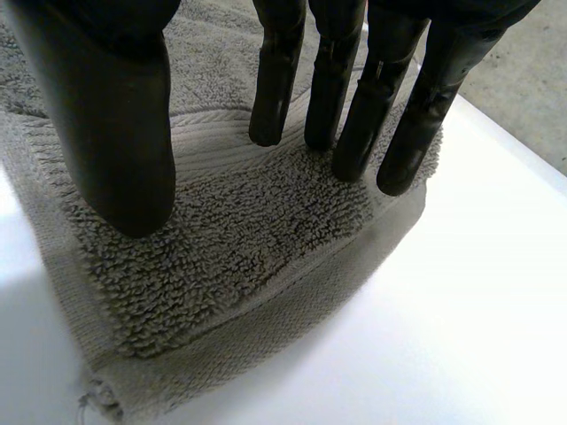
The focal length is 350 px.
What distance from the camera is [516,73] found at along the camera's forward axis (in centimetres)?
55.5

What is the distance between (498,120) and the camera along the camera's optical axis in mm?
587

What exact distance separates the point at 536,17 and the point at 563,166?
0.23 meters

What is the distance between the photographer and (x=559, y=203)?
1.593ft

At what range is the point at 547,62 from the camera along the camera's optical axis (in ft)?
1.73

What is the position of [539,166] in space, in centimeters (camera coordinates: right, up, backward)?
(40.2, 6.6, -53.5)

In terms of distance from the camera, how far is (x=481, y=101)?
594 millimetres

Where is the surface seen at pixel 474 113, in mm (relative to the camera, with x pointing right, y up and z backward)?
(318, 157, -568)

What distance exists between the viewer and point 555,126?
54.3 cm

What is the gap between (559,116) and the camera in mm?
537

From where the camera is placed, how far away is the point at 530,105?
55.5 centimetres

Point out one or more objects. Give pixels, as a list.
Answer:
- towel (231, 240)
